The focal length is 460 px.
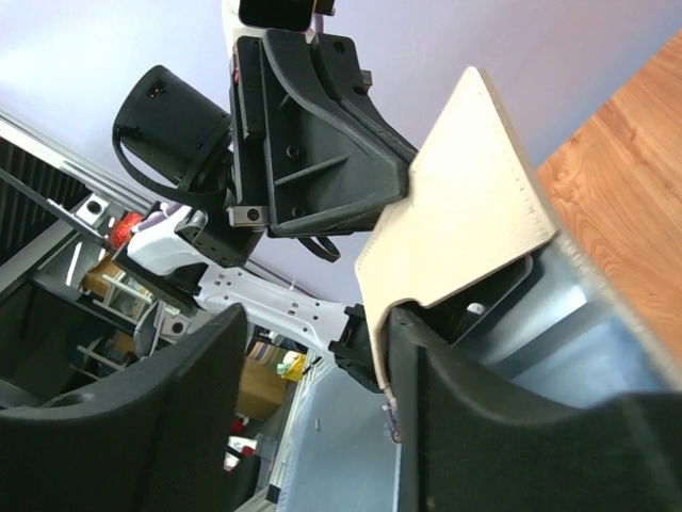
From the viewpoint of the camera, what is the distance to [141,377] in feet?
0.280

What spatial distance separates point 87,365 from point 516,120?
4.785m

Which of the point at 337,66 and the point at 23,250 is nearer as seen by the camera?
the point at 337,66

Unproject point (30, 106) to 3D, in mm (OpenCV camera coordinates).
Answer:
(-552, -266, 800)

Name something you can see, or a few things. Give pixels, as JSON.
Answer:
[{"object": "blue-grey panel", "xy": [583, 321]}]

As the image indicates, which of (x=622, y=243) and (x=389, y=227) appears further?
(x=622, y=243)

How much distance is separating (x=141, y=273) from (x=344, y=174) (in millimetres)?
420

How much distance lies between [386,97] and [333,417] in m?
0.561

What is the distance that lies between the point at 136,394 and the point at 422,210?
0.357 feet

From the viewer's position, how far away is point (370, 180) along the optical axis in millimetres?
173

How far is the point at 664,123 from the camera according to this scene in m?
0.484

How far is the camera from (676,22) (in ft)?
1.821

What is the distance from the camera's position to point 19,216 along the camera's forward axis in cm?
410.4

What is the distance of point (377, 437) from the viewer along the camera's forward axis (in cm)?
65.3

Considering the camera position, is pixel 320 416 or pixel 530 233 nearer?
pixel 530 233

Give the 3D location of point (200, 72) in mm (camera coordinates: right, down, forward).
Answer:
(-215, -283, 699)

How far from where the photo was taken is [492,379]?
3.40 inches

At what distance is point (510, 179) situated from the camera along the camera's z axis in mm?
124
